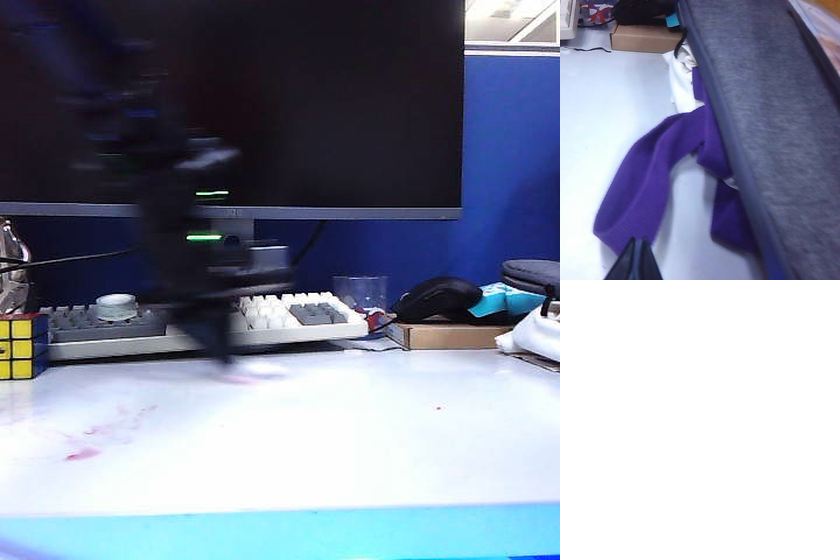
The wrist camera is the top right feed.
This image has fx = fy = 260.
The forward distance from the fingertips along the gripper's axis to the purple strap near [648, 169] is 11.3cm.
